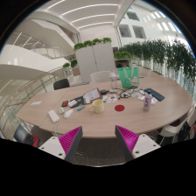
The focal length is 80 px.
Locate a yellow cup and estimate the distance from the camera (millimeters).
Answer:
(99,106), 622 millimeters

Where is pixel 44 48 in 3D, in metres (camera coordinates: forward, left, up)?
(3.147, 3.553, 3.205)

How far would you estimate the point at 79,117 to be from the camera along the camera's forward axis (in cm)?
64.8

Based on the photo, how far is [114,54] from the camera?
9.733ft

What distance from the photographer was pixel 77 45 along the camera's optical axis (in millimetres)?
2732

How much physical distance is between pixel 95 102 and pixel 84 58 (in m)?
2.946

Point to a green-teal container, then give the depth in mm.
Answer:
(128,79), 897 mm

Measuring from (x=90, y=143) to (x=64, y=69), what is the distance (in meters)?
3.505

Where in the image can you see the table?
(131,121)

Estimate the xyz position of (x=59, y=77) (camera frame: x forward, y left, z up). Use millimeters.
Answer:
(4908, 2867, 1461)

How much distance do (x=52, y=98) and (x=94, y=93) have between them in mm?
773

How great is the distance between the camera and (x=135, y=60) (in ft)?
13.308

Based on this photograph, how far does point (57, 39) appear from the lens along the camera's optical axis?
380.7 centimetres

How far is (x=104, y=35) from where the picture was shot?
17.805 ft

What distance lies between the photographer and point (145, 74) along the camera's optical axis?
319.9 cm

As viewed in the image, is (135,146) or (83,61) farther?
(83,61)

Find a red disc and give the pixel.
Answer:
(120, 108)

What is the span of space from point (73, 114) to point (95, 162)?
3.618 feet

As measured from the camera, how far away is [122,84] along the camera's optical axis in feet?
3.173

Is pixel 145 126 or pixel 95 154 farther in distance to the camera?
pixel 95 154

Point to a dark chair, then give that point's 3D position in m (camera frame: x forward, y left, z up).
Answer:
(61,84), at (1.813, 0.958, 0.341)

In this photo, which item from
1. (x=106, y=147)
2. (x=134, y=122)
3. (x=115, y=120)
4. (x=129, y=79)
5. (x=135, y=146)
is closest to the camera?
(x=135, y=146)
